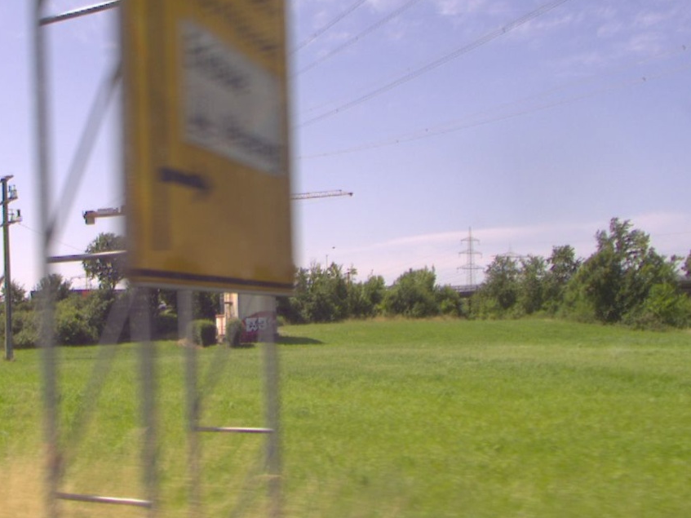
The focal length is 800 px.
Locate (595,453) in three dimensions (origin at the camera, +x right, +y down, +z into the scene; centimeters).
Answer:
(478, 370, 1673)

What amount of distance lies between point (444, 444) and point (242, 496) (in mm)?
7600

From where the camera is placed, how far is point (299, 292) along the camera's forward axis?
14.9 ft

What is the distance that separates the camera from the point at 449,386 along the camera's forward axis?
98.4 feet

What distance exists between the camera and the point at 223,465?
1420 centimetres

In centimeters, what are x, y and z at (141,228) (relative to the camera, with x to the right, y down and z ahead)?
(-80, -13, 309)

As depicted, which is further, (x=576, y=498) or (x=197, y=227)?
(x=576, y=498)

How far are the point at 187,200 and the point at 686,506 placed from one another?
10.5m

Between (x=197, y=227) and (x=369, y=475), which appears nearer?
(x=197, y=227)

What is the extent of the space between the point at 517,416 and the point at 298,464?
10.5m

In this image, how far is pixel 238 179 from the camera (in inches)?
157

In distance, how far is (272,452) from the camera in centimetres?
1672

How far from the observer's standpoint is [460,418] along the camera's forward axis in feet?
77.0

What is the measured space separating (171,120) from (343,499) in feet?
33.0

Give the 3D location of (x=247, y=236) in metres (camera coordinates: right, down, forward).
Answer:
(-0.49, -0.11, 4.06)

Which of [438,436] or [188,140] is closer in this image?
[188,140]

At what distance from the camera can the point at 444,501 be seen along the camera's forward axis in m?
12.2

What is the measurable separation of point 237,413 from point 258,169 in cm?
1997

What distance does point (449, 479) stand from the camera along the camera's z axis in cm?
1361

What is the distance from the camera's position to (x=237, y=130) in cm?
404

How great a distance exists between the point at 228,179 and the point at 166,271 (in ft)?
2.60

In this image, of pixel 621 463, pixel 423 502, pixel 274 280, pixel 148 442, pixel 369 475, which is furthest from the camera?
pixel 148 442

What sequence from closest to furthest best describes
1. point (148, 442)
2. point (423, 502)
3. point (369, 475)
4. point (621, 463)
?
point (423, 502) → point (369, 475) → point (621, 463) → point (148, 442)
